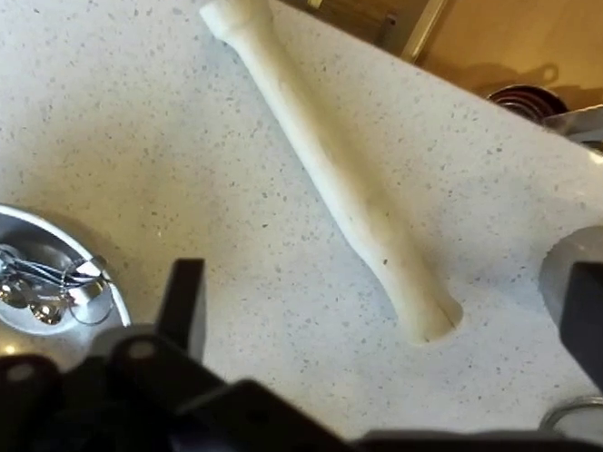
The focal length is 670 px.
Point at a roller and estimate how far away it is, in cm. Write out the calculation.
Location: (334, 168)
Edges: (309, 177), (356, 147)
Apparent size = sqrt((356 - 309)^2 + (177 - 147)^2) = 56 px
Real size: about 3.6 cm
Distance from the camera = focal length * real size / apparent size = 670 * 3.6 / 56 = 43.1 cm
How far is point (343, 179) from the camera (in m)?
0.437
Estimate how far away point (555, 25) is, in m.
0.566
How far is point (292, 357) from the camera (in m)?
0.527
